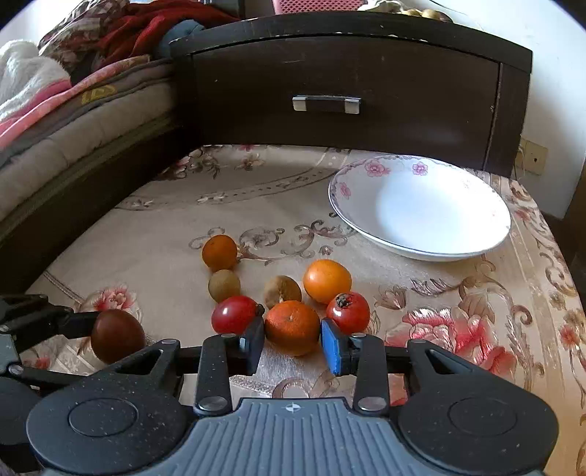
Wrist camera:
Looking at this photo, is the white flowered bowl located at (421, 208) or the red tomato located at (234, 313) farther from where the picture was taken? the white flowered bowl
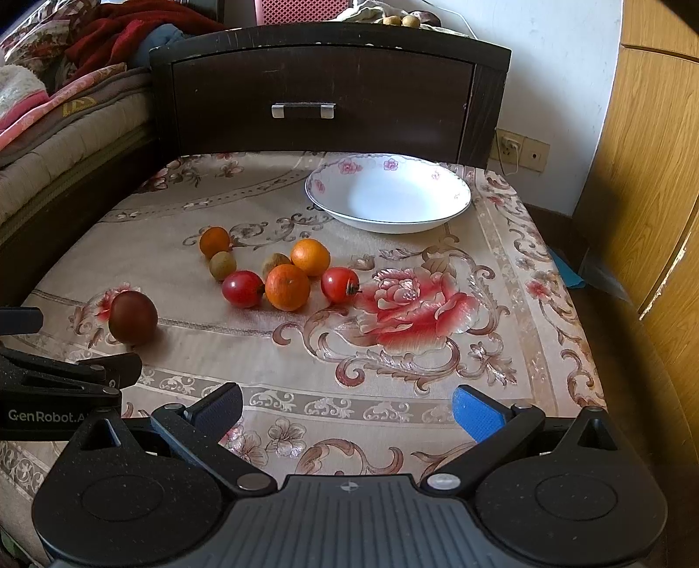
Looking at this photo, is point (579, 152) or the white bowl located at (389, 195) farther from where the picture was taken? point (579, 152)
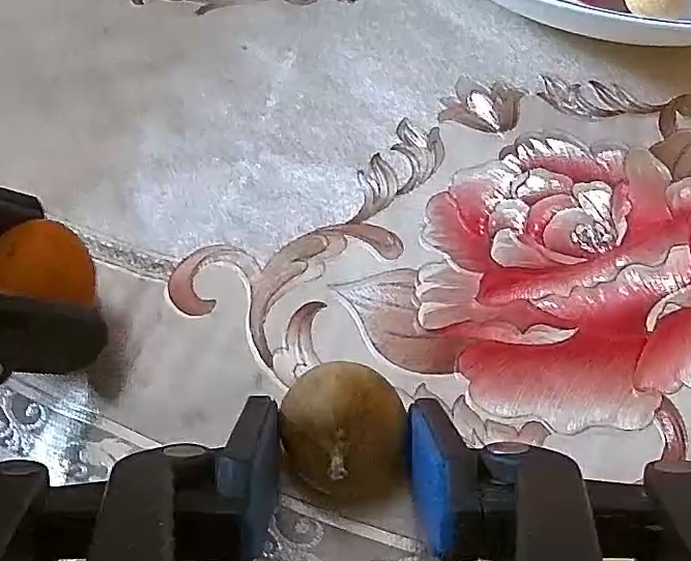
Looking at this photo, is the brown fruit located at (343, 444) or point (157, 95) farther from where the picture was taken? point (157, 95)
